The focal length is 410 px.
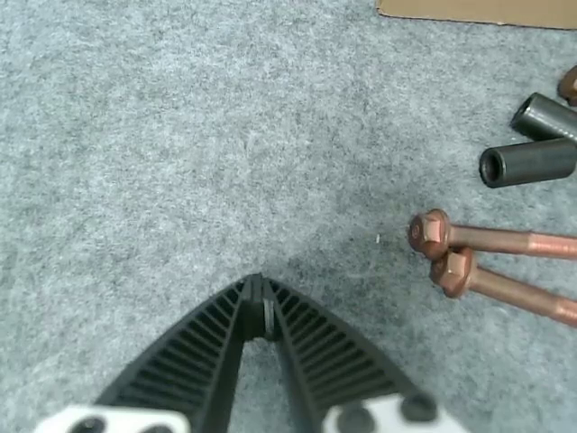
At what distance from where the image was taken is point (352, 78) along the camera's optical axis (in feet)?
0.663

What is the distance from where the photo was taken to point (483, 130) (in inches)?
7.68

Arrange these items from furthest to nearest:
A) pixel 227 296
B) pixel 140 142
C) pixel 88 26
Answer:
pixel 88 26
pixel 140 142
pixel 227 296

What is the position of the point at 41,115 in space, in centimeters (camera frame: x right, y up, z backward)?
(-11.1, 4.6, -18.5)

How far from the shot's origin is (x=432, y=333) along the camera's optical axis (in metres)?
0.159

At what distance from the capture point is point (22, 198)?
170mm

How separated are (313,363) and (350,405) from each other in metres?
0.016

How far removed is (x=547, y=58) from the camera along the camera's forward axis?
8.43 inches

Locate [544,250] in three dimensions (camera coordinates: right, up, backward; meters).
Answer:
(0.104, -0.013, -0.166)

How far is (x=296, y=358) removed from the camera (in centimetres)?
9.0

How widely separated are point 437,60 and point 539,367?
14.9 centimetres

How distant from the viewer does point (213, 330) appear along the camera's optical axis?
10.6 cm

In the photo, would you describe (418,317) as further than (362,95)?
No

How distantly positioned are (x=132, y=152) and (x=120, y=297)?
0.210ft

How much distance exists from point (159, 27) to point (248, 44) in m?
0.046

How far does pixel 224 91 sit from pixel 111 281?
100 millimetres

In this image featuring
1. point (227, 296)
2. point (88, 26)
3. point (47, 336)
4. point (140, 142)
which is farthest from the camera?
point (88, 26)

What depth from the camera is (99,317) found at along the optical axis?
0.155 m

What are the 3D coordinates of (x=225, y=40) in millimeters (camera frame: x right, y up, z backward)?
(-31, 89, -207)

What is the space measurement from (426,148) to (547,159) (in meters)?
0.049

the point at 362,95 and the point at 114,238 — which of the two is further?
the point at 362,95

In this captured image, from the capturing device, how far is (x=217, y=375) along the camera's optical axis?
0.279ft

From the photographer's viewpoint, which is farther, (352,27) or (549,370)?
(352,27)
